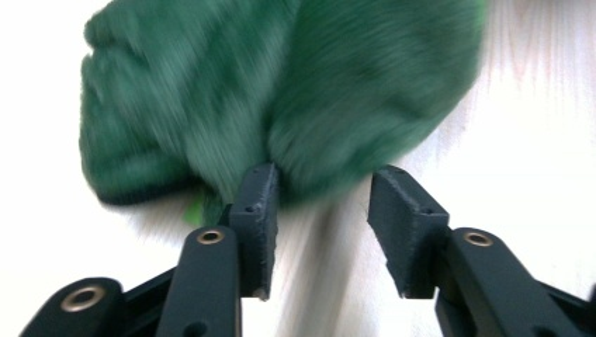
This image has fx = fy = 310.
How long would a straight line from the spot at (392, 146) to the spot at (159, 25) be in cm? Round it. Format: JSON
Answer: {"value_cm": 10}
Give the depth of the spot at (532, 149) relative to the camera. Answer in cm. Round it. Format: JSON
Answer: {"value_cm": 15}
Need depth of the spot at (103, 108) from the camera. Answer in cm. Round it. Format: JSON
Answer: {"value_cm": 12}
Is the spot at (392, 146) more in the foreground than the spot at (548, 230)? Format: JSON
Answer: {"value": true}
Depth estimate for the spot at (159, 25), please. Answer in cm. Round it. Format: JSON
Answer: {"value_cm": 12}
